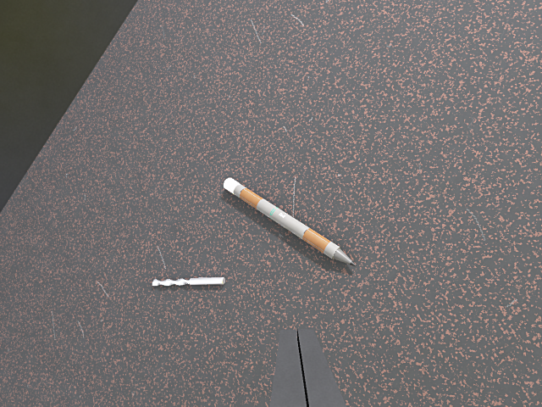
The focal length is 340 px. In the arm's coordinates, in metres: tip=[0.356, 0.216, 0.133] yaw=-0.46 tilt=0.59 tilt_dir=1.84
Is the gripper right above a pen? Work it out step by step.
Pen: at (288, 221)
Spot straight below the gripper: (336, 318)
Error right in the image ≈ -0.027 m
Error up in the image ≈ 0.060 m
Image right, in the arm's axes = (cos(yaw), sin(yaw)) = (cos(-0.46), sin(-0.46)) = (0.896, -0.444)
Image up, in the arm's axes = (-sin(yaw), cos(yaw)) = (0.444, 0.896)
Move = error right × image right + error up × image up = -0.027 × (0.896, -0.444) + 0.060 × (0.444, 0.896) = (0.002, 0.066) m
Target = tip + move = (0.356, 0.216) + (0.002, 0.066) = (0.358, 0.282) m
Distance to move = √(0.002² + 0.066²) = 0.066 m
Lined up (within 0.02 m)? 0.066 ≥ 0.02, so no
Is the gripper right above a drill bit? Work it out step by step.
Drill bit: at (191, 281)
Spot straight below the gripper: (336, 318)
Error right in the image ≈ -0.104 m
Error up in the image ≈ 0.023 m
Image right, in the arm's axes = (cos(yaw), sin(yaw)) = (cos(-0.46), sin(-0.46)) = (0.896, -0.444)
Image up, in the arm's axes = (-sin(yaw), cos(yaw)) = (0.444, 0.896)
Move = error right × image right + error up × image up = -0.104 × (0.896, -0.444) + 0.023 × (0.444, 0.896) = (-0.083, 0.067) m
Target = tip + move = (0.356, 0.216) + (-0.083, 0.067) = (0.273, 0.283) m
Distance to move = √((-0.083)² + 0.067²) = 0.107 m
Lined up (within 0.02 m)? 0.107 ≥ 0.02, so no
